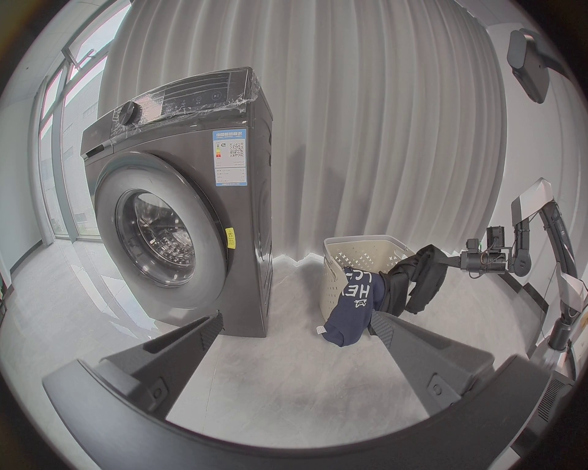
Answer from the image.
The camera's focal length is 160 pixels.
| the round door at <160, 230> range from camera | 16.7 inches. |
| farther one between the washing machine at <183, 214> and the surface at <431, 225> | The surface at <431, 225>. |
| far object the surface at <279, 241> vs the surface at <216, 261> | The surface at <279, 241>. |
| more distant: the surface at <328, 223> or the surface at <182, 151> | The surface at <328, 223>. |
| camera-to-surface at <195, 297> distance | 15.7 inches. |
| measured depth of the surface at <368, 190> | 34.5 inches. |
